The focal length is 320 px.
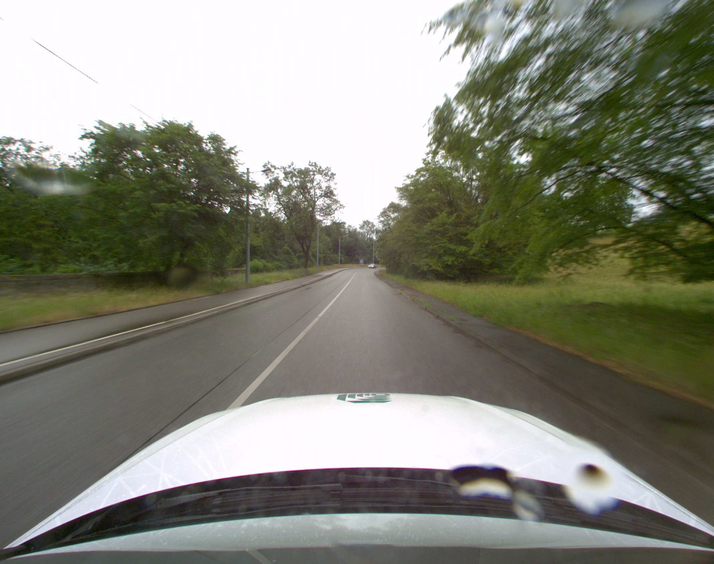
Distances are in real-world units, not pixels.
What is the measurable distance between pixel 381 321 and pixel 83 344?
23.1 ft

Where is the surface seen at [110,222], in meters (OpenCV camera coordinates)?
(-13.12, -3.15, 17.31)

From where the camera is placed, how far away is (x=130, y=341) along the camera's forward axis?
280 inches

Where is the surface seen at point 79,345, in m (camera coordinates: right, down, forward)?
(-5.41, 1.21, 6.43)

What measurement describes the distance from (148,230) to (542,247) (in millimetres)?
17361

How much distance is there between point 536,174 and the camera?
21.0 feet

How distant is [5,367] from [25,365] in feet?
0.73

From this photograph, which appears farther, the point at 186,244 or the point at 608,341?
the point at 186,244

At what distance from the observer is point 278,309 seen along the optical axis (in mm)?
12561

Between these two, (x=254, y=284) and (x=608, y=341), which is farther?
(x=254, y=284)

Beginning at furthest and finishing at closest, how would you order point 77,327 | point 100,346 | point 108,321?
point 108,321
point 77,327
point 100,346

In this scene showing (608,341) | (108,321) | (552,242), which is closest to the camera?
(608,341)

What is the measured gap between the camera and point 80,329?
7.97 meters

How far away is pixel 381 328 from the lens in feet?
28.6

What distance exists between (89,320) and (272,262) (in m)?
40.7

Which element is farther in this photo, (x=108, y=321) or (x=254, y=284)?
(x=254, y=284)

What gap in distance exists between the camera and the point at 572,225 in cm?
1032

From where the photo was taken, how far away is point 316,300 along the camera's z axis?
16423mm

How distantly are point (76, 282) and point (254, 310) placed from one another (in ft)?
30.5

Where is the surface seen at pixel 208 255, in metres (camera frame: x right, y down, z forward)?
(-11.86, -2.10, 25.96)

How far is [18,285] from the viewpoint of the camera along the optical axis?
12.5 metres

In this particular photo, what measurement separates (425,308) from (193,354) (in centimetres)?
873

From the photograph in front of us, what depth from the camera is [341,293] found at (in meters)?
21.0
